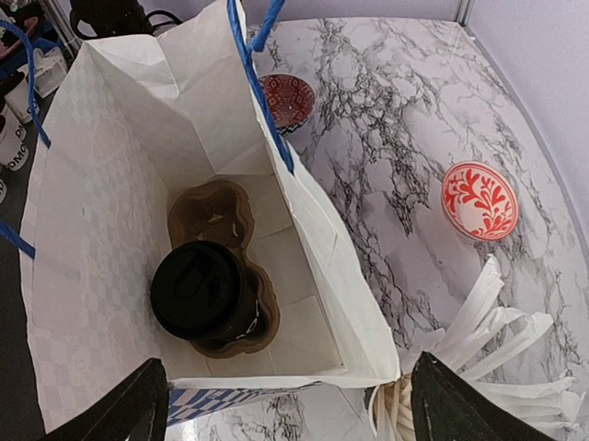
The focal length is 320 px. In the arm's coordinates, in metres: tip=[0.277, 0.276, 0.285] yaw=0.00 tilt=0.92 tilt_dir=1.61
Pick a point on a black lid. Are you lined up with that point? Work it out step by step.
Black lid: at (197, 280)
Going straight down, the gripper lands at: (299, 369)
Gap right in the picture ≈ -0.081 m
Gap up in the picture ≈ 0.071 m
Picture right, in the arm's axes = (cos(yaw), sin(yaw)) = (cos(0.00), sin(0.00)) = (1.000, 0.000)
Picture up, in the arm's axes = (-sin(yaw), cos(yaw)) = (0.000, 1.000)
Move = gap right × picture right + gap up × picture up = -0.081 × (1.000, 0.000) + 0.071 × (0.000, 1.000) = (-0.081, 0.071) m
Goal = tip + move = (0.277, 0.276) + (-0.081, 0.071) = (0.196, 0.347) m
Length of the move = √((-0.081)² + 0.071²) = 0.108 m
Lined up (within 0.02 m)? 0.108 ≥ 0.02, so no
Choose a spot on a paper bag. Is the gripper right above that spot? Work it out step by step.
Paper bag: at (162, 115)
Going straight down, the gripper lands at: (299, 369)
Gap right in the picture ≈ -0.119 m
Gap up in the picture ≈ 0.209 m
Picture right, in the arm's axes = (cos(yaw), sin(yaw)) = (cos(0.00), sin(0.00)) = (1.000, 0.000)
Picture up, in the arm's axes = (-sin(yaw), cos(yaw)) = (0.000, 1.000)
Move = gap right × picture right + gap up × picture up = -0.119 × (1.000, 0.000) + 0.209 × (0.000, 1.000) = (-0.119, 0.209) m
Goal = tip + move = (0.277, 0.276) + (-0.119, 0.209) = (0.158, 0.485) m
Length of the move = √((-0.119)² + 0.209²) = 0.241 m
Lined up (within 0.02 m)? 0.241 ≥ 0.02, so no
